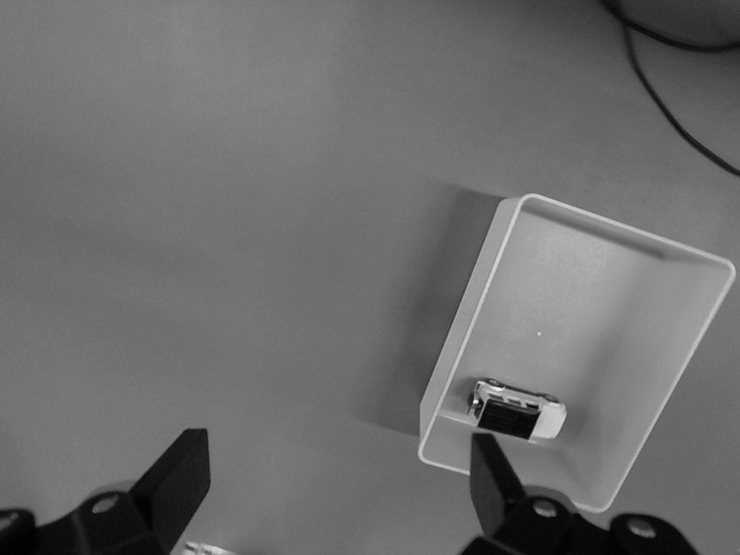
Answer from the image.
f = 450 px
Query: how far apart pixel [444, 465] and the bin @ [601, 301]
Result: 28.5 cm
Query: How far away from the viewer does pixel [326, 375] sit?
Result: Somewhere near 59.4 cm.
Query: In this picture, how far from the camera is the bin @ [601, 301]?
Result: Somewhere near 56.7 cm.
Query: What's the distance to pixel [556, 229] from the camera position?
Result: It's 54.5 cm away.
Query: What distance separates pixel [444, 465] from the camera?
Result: It's roughly 51.2 cm from the lens.
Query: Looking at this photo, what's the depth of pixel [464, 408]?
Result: Pixel [464, 408] sits about 60.4 cm away.
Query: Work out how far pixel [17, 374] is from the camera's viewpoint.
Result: Looks like 59.6 cm.
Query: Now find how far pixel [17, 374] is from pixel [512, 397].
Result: roughly 65.5 cm
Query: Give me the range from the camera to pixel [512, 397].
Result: Pixel [512, 397] sits about 56.3 cm away.
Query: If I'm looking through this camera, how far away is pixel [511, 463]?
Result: Roughly 55.9 cm from the viewpoint.
